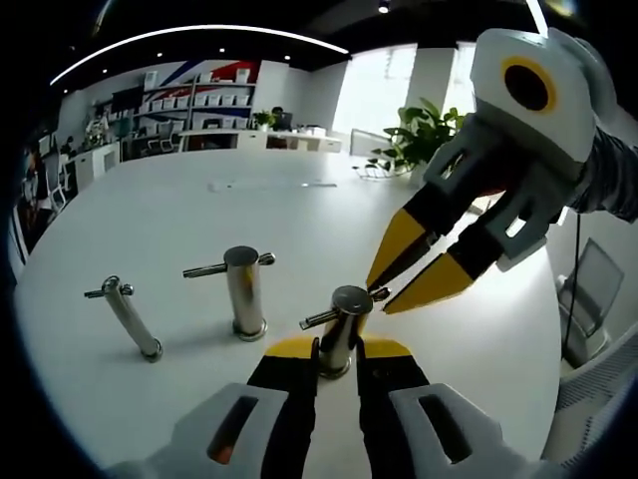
What's the spatial distance between the surface at x=234, y=87 and the surface at x=303, y=170? No need to be exact.
Answer:
508 centimeters
How far is the surface at x=303, y=170 from where the picture was taken? No need to be exact.
Answer:
60 centimeters
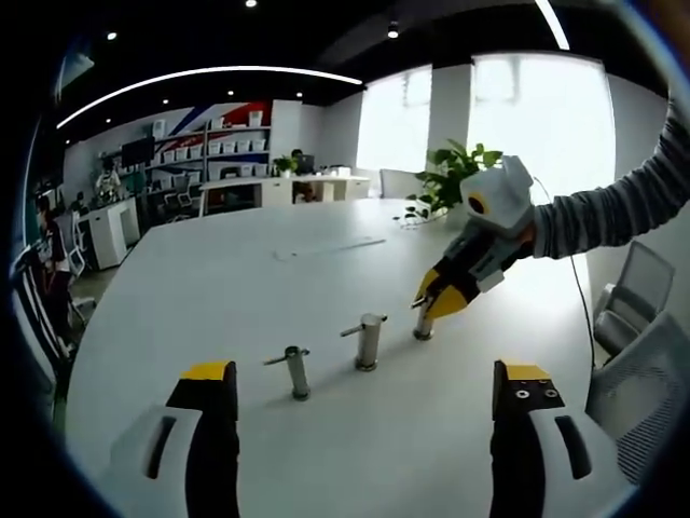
What's the spatial distance between the surface at x=487, y=126 and the surface at x=356, y=444? No need to be exact.
Answer:
306 centimeters
How far is the surface at x=356, y=444 from where the picture was taken? No need to be exact.
Answer:
15 centimeters
